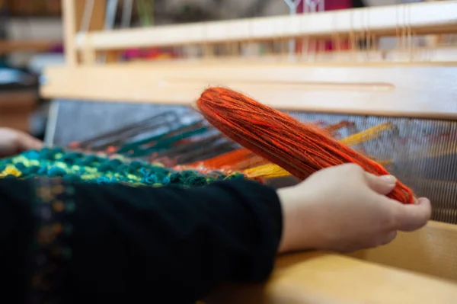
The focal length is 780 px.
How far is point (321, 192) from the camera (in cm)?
58.0
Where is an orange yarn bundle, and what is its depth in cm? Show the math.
Position in the image: (283, 137)
Edge pixels: (198, 100), (413, 195)
Size in the image = sqrt((413 - 198)**2 + (195 - 100)**2) = 235 px
Physical size ~ 20.0 cm
Depth = focal length * physical size / size in the image = 780 * 20.0 / 235 = 66.4 cm
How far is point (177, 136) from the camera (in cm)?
91.8
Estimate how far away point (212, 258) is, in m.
0.540
